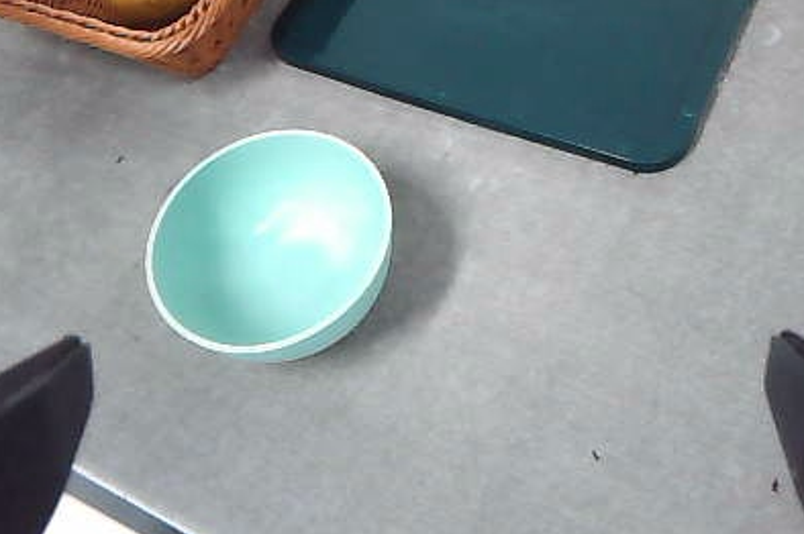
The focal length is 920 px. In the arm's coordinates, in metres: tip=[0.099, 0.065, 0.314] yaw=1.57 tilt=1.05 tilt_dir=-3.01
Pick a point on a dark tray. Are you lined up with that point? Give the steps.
Dark tray: at (560, 33)
Going straight down, the gripper lands: below the picture
Error right in the picture ≈ 0.014 m
Error up in the picture ≈ 0.335 m
Picture right, in the arm's axes = (cos(yaw), sin(yaw)) = (cos(1.57), sin(1.57)) = (0.001, 1.000)
Picture up, in the arm's axes = (-sin(yaw), cos(yaw)) = (-1.000, 0.001)
Move = error right * picture right + error up * picture up = 0.014 * (0.001, 1.000) + 0.335 * (-1.000, 0.001) = (-0.335, 0.014) m
Target = tip + move = (0.099, 0.065) + (-0.335, 0.014) = (-0.236, 0.079) m
Length of the move = sqrt((-0.335)^2 + 0.014^2) = 0.335 m
Lined up (within 0.02 m)? 0.335 >= 0.02, so no
